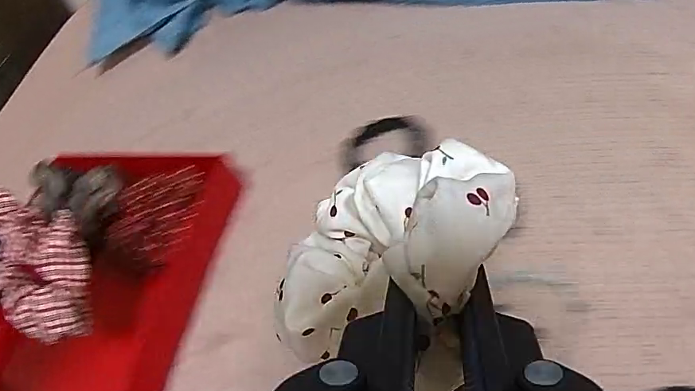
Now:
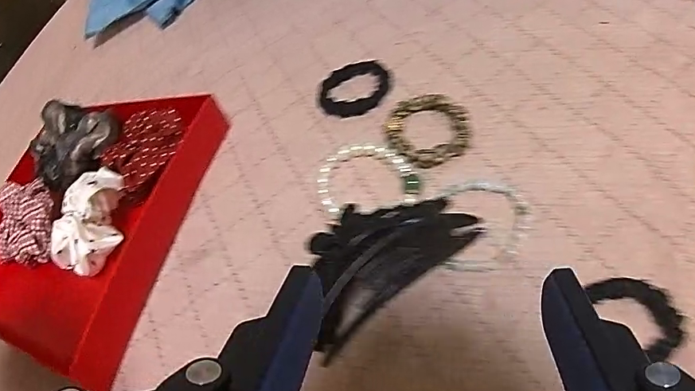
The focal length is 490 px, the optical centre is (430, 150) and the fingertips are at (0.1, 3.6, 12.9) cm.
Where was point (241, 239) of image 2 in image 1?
[266, 323]
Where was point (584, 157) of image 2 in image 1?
[637, 240]
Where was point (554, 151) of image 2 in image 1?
[605, 232]
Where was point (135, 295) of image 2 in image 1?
[153, 383]
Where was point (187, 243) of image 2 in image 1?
[206, 325]
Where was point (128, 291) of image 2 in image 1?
[147, 378]
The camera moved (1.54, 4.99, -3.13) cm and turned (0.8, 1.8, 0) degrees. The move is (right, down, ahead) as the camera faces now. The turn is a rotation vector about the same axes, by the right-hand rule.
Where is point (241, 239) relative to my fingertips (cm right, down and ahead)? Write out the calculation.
Same point in image 1: (266, 323)
Lens distortion: too large to triangulate
Estimated depth ≈ 29.5 cm
Right of the camera ≈ -12.2 cm
Down from the camera ≈ 5.7 cm
From the fingertips = (right, down, depth) - fingertips = (-12.2, 5.7, 29.5) - (0.1, 3.6, 12.9) = (-12.3, 2.1, 16.6) cm
Would closing now pinch that exact spot? no
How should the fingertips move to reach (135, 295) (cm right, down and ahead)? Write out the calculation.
Same point in image 1: (153, 383)
Lens distortion: too large to triangulate
Estimated depth ≈ 26.2 cm
Right of the camera ≈ -18.8 cm
Down from the camera ≈ 9.3 cm
From the fingertips = (right, down, depth) - fingertips = (-18.8, 9.3, 26.2) - (0.1, 3.6, 12.9) = (-18.9, 5.7, 13.3) cm
Would closing now pinch that exact spot? no
